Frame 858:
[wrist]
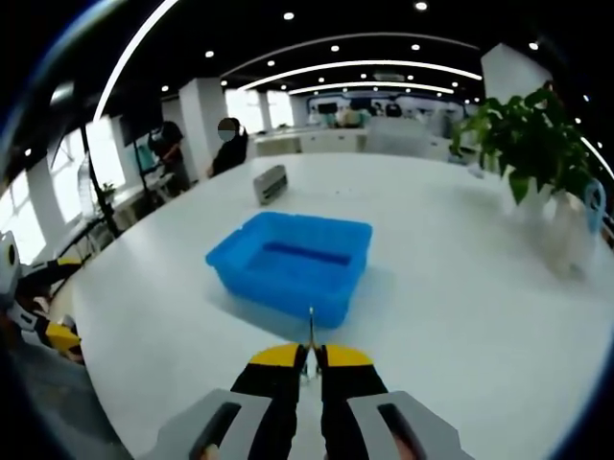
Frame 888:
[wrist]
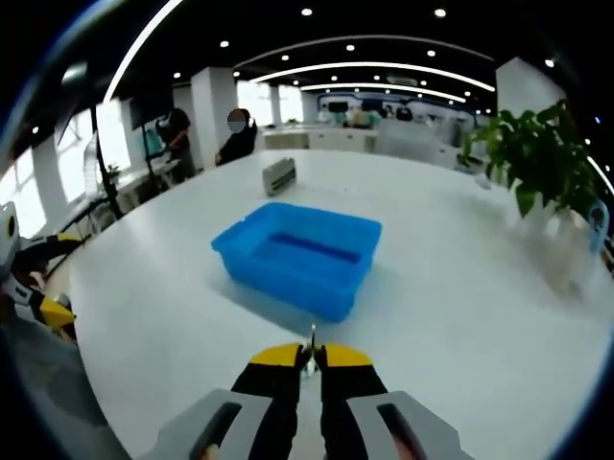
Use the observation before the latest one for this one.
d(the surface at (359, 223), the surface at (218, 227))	12.0 in
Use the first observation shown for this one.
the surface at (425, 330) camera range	6.5 in
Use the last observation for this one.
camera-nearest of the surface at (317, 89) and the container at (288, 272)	The container at (288, 272)
